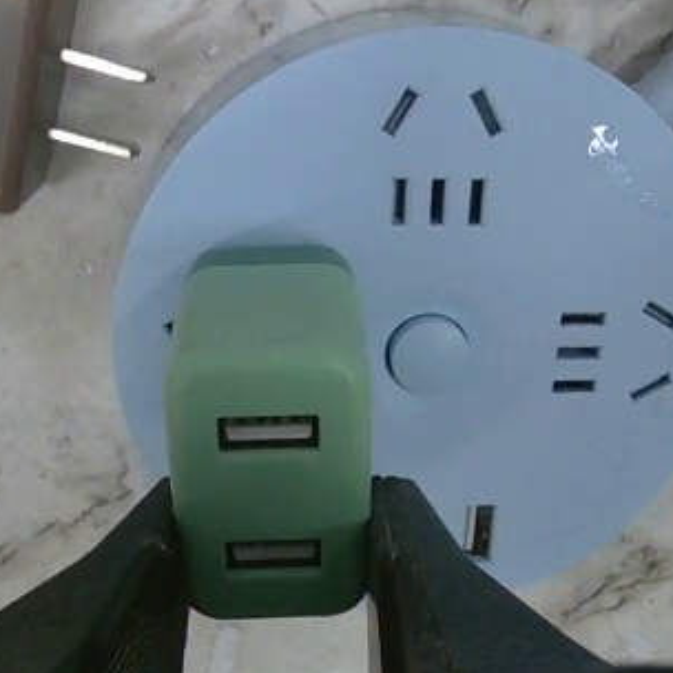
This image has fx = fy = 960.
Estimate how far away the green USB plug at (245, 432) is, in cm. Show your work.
Physical size ~ 2.5 cm
Edge pixels: (169, 432), (370, 432)
Size in pixels = 370 - 169 = 201 px
Distance = focal length * physical size / size in pixels = 960 * 2.5 / 201 = 11.9 cm
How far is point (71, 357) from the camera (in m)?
0.191
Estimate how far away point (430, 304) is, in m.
0.160
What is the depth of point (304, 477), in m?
0.121
